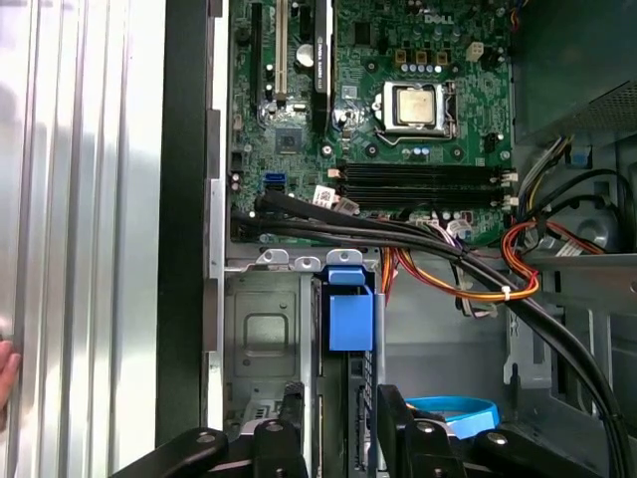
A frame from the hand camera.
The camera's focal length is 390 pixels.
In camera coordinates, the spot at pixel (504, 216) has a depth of 337 mm.
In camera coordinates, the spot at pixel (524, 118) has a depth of 342 mm.
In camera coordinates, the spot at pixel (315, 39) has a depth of 269 mm.
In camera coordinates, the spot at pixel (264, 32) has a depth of 333 mm.
